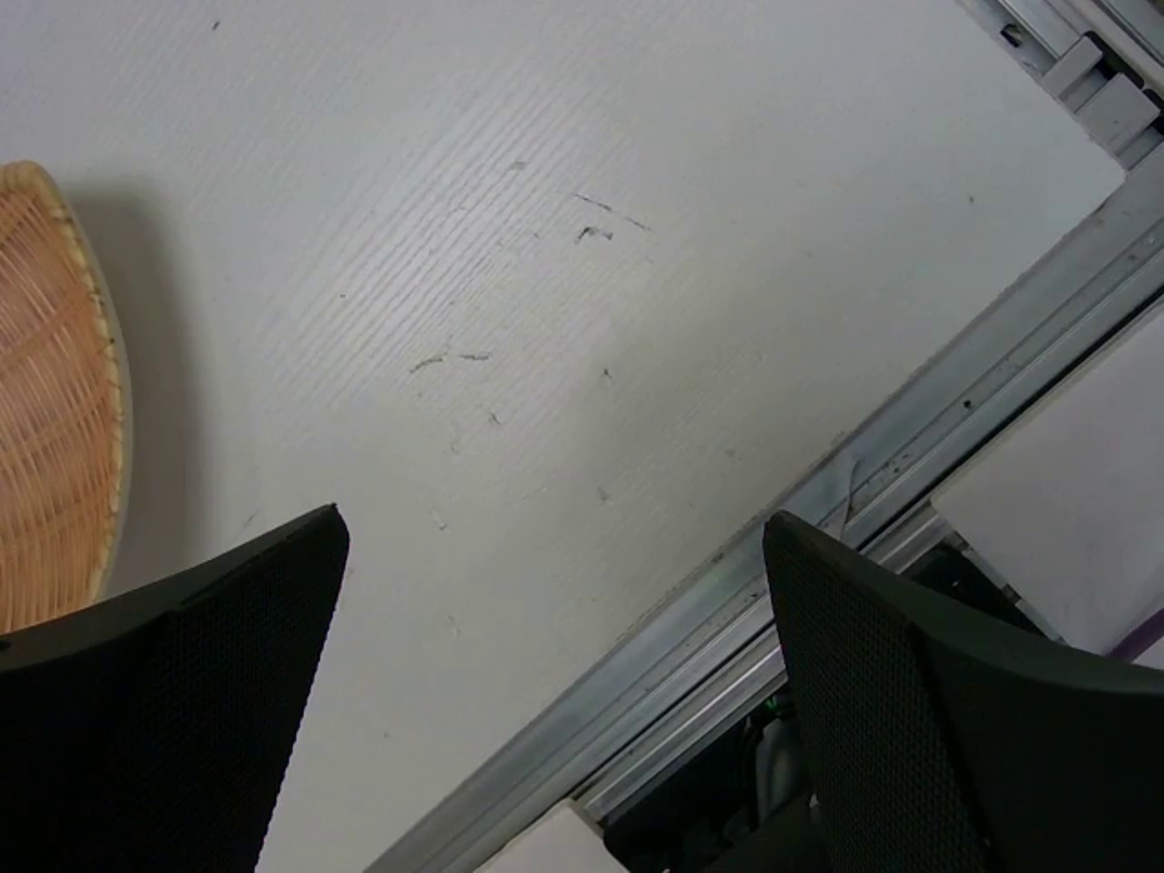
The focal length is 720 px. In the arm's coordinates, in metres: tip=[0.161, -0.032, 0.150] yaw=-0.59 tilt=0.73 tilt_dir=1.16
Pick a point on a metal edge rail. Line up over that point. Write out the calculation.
Metal edge rail: pixel (873, 493)
Spot straight below the gripper: (624, 431)
Offset right in the picture ≈ 0.101 m
Offset up in the picture ≈ -0.025 m
Picture right, in the arm's axes = (cos(yaw), sin(yaw)) = (cos(-0.59), sin(-0.59)) = (0.831, -0.556)
Picture up, in the arm's axes = (-sin(yaw), cos(yaw)) = (0.556, 0.831)
Move = offset right · picture right + offset up · picture up = 0.101 · (0.831, -0.556) + (-0.025) · (0.556, 0.831) = (0.070, -0.077) m
New position = tip + move = (0.161, -0.032) + (0.070, -0.077) = (0.231, -0.109) m
Distance to move = √(0.070² + (-0.077)²) = 0.104 m
Already lined up (within 0.02 m)? 0.104 ≥ 0.02, so no
